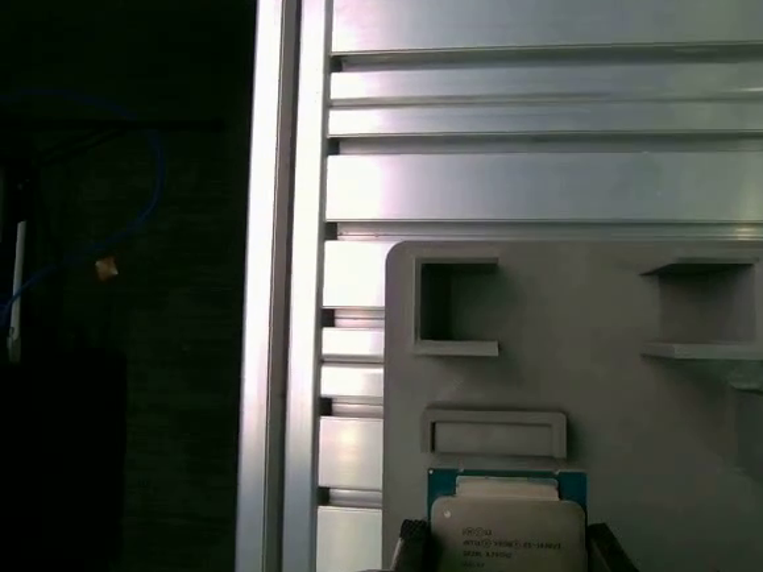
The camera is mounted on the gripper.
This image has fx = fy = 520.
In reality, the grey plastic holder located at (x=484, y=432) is 2 centimetres wide.
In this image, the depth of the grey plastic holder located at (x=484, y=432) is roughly 21 centimetres.
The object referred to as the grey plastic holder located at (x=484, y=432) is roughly 6 centimetres long.
